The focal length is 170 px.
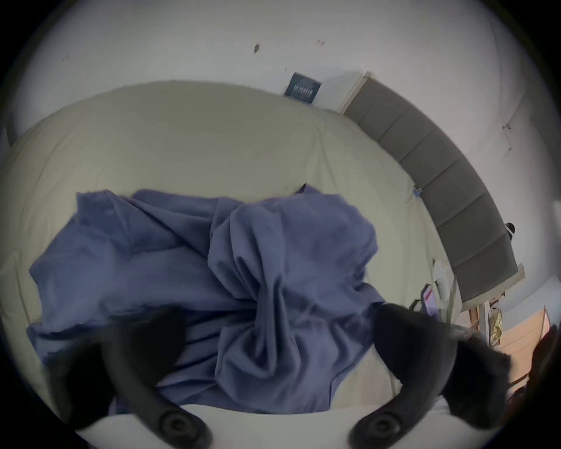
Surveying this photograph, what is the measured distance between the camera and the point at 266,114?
425mm

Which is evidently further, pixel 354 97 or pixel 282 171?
pixel 354 97

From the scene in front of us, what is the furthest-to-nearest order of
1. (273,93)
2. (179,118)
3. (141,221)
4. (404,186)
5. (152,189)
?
1. (273,93)
2. (404,186)
3. (179,118)
4. (152,189)
5. (141,221)

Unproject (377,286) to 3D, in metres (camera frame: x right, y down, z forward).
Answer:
(0.167, 0.106, 0.244)

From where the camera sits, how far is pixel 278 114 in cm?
46.4

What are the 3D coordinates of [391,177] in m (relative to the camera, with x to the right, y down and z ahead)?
(0.420, -0.181, 0.524)

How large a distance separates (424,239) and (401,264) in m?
0.226

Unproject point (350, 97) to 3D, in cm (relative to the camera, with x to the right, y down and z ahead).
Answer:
(40.8, -74.5, 72.8)

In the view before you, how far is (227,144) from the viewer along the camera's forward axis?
0.274 m

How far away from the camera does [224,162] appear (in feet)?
0.808

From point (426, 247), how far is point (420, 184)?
0.880 feet

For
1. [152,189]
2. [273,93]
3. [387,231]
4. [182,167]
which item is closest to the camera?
[152,189]

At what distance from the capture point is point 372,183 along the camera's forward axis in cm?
43.9

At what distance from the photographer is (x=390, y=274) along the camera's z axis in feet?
0.898

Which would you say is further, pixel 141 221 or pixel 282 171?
pixel 282 171

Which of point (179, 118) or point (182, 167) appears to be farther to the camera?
point (179, 118)

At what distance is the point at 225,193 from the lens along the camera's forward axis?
8.49 inches

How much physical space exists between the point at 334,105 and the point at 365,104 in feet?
0.739

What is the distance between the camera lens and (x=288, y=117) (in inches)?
18.63

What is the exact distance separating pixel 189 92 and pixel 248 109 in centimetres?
22.7

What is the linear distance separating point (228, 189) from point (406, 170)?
0.698 metres

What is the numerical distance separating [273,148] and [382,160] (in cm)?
54.0

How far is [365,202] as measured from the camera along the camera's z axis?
0.360 metres
